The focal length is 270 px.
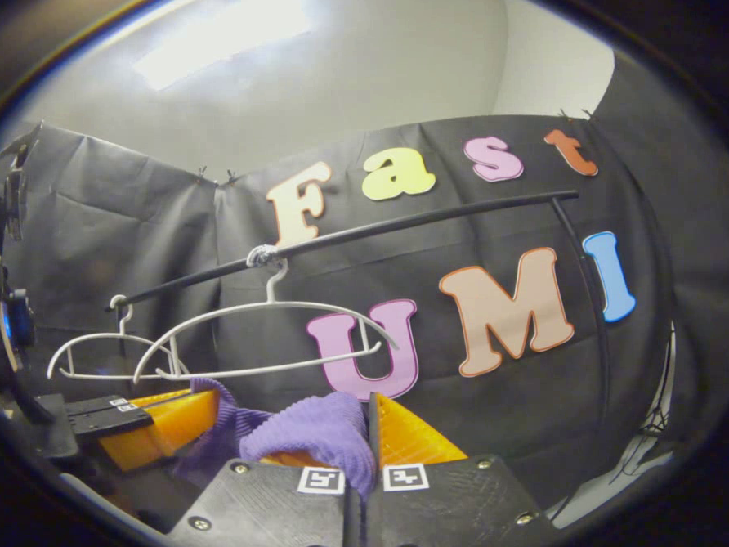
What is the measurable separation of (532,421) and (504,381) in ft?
0.56

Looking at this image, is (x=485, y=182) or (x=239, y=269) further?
(x=485, y=182)

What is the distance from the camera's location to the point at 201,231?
819mm

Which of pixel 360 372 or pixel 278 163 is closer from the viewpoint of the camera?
pixel 360 372

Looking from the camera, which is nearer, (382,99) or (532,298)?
(532,298)

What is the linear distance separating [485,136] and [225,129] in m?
1.43

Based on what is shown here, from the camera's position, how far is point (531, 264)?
1.977ft

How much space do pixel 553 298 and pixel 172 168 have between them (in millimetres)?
1431

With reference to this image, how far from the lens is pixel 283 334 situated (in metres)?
0.73

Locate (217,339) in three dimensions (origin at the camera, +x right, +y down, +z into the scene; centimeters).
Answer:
(-50.0, 25.1, 76.5)

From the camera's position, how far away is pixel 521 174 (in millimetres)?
716

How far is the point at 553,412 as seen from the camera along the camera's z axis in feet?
1.54

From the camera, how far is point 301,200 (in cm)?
85.4

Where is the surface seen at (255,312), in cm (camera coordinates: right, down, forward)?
(-34.9, 14.0, 77.8)

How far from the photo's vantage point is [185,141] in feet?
3.96

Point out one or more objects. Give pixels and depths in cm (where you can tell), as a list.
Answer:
- upright post (592, 294)
- purple garment (315, 435)
- rail (358, 230): 35.7 cm

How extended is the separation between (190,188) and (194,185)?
0.04m

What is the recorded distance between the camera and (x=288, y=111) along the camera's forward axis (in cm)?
118.7
